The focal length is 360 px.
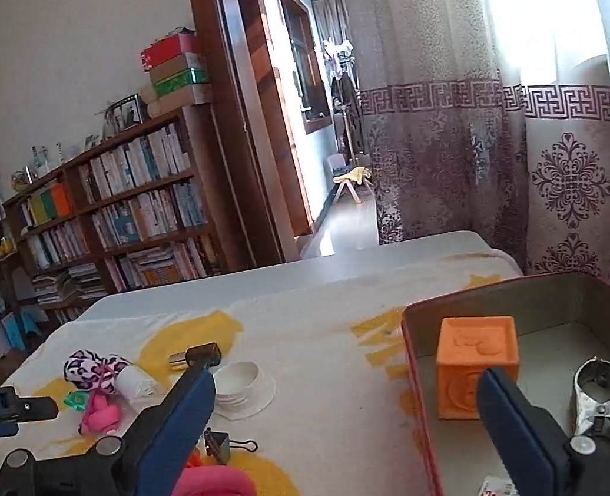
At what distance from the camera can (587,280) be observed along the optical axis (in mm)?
239

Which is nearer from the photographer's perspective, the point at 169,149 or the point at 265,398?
the point at 265,398

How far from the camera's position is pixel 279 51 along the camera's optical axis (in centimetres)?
264.1

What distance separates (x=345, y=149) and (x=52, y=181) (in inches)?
122.25

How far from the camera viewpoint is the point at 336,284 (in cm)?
48.7

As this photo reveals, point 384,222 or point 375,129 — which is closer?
point 375,129

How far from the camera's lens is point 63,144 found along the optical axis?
171.1 centimetres

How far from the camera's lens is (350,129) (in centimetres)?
386.7

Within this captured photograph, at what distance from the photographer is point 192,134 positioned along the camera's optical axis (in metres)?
1.375

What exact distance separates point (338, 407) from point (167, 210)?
4.878 feet

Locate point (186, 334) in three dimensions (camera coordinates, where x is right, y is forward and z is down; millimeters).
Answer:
(-159, 454, 113)

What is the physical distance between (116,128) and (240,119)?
2.087ft

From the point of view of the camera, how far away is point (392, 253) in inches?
21.86

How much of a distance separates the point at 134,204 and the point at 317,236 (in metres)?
1.652

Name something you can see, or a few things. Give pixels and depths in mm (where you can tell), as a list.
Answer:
- black binder clip (225, 443): 227 mm
- silver clipper (599, 399)
- orange cube (475, 370)

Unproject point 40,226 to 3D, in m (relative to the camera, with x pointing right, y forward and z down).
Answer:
(-1.642, 1.789, -0.160)

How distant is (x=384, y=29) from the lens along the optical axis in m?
0.512

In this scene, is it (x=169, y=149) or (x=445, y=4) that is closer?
(x=445, y=4)
